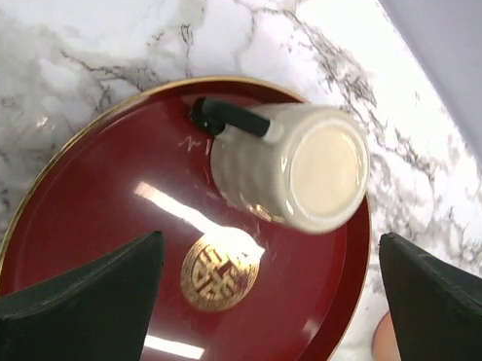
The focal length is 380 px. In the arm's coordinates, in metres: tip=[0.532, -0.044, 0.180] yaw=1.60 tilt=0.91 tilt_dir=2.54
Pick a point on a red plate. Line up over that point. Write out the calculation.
Red plate: pixel (131, 175)
Where the gripper would land: (148, 190)
Offset right in the image ≈ -0.010 m
Offset up in the image ≈ 0.011 m
Image right, in the arm's axes = (cos(yaw), sin(yaw)) = (cos(1.60), sin(1.60)) = (-0.029, 1.000)
Image up, in the arm's axes = (-sin(yaw), cos(yaw)) = (-1.000, -0.029)
Move = offset right × image right + offset up × image up = -0.010 × (-0.029, 1.000) + 0.011 × (-1.000, -0.029) = (-0.011, -0.010) m
Target = tip + move = (0.532, -0.044) + (-0.011, -0.010) = (0.521, -0.054) m
Distance to move = √((-0.011)² + (-0.010)²) = 0.015 m
Lined up to begin with (within 0.02 m)? 0.015 < 0.02, so yes
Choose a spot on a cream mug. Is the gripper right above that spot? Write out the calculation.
Cream mug: pixel (289, 162)
Where the gripper would land: (148, 190)
Offset right in the image ≈ 0.057 m
Offset up in the image ≈ 0.022 m
Image right, in the arm's axes = (cos(yaw), sin(yaw)) = (cos(1.60), sin(1.60)) = (-0.029, 1.000)
Image up, in the arm's axes = (-sin(yaw), cos(yaw)) = (-1.000, -0.029)
Move = offset right × image right + offset up × image up = 0.057 × (-0.029, 1.000) + 0.022 × (-1.000, -0.029) = (-0.024, 0.056) m
Target = tip + move = (0.532, -0.044) + (-0.024, 0.056) = (0.508, 0.012) m
Distance to move = √((-0.024)² + 0.056²) = 0.061 m
Lined up (within 0.02 m)? 0.061 ≥ 0.02, so no
